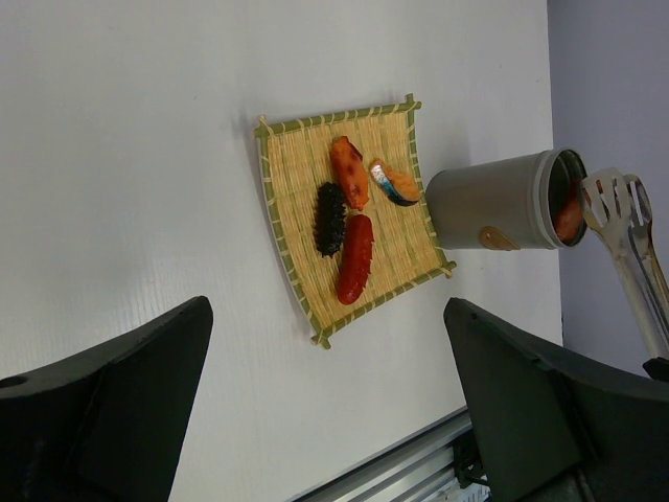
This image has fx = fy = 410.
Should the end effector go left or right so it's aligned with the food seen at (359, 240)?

Pretty sure it's right.

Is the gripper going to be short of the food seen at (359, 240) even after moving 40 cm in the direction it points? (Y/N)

N

